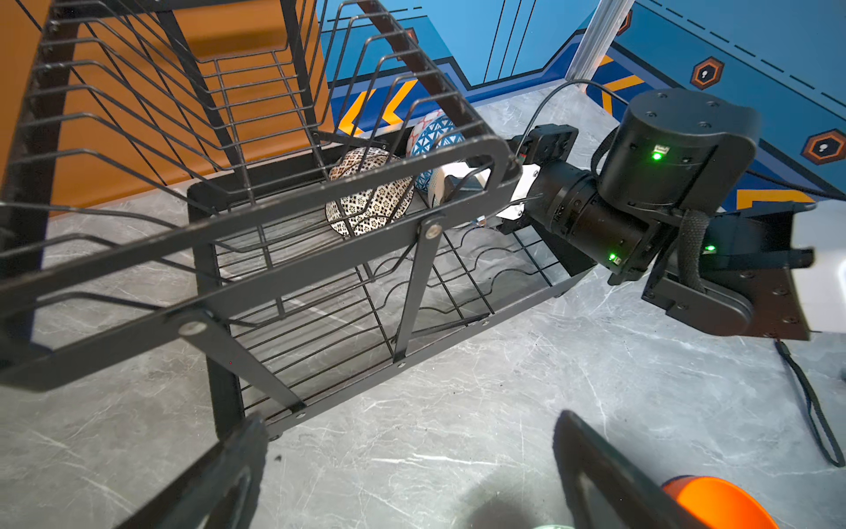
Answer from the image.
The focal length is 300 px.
The side of the gripper that the dish rack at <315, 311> is on is the left.
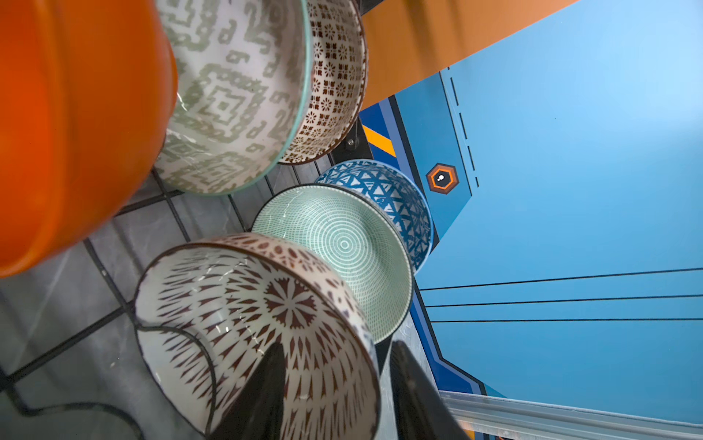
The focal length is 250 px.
The side of the gripper that the white lattice bowl at <242, 44> is on is the left.
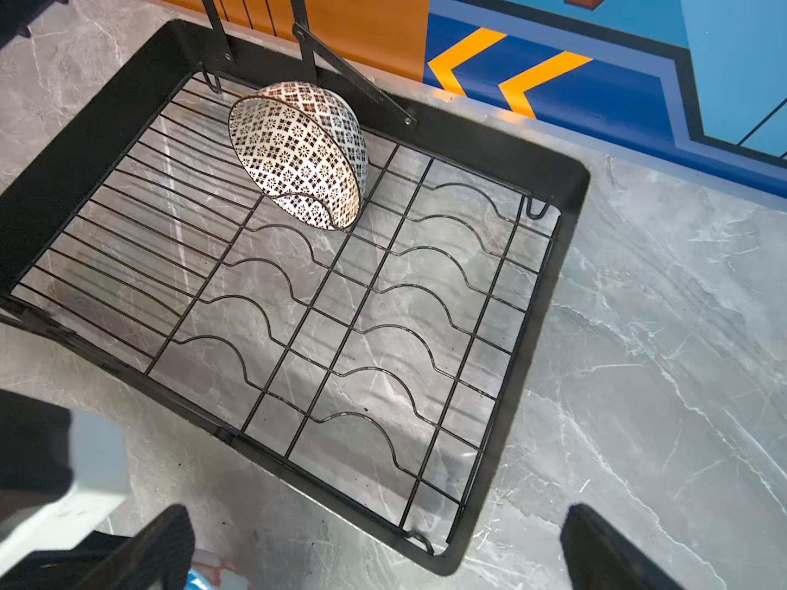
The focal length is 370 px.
The side of the gripper that the white lattice bowl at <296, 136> is on is the left.
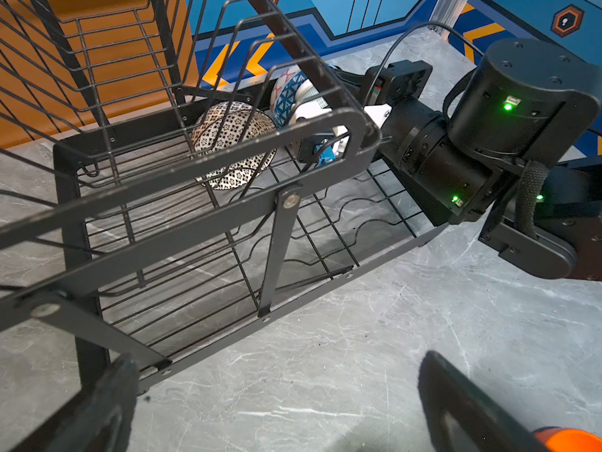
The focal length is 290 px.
The side of the gripper that the dish rack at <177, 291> is on is the left.
